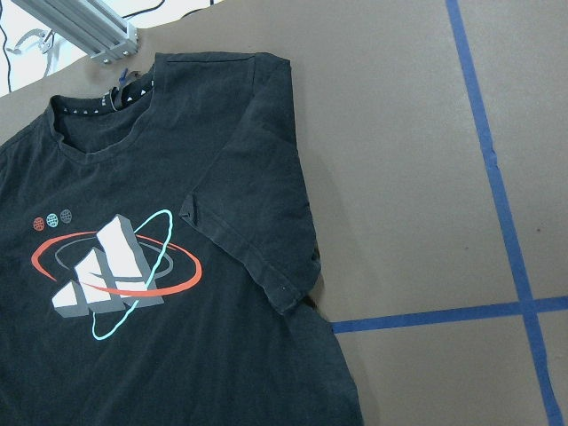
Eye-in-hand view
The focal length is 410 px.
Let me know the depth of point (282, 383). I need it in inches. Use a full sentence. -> The camera sees point (282, 383) at a depth of 14.6 inches.
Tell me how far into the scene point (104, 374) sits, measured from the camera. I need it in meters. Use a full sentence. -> From the lens, point (104, 374) is about 0.447 meters away.
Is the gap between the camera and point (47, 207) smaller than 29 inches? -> Yes
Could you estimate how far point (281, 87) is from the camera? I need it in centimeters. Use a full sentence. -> Looking through the camera, point (281, 87) is about 43.2 centimeters away.
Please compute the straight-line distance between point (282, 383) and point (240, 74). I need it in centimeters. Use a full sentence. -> Measured in 3D, the distance from point (282, 383) to point (240, 74) is 32.6 centimeters.
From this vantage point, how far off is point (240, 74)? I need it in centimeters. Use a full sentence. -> In this image, the depth of point (240, 74) is roughly 46.1 centimeters.
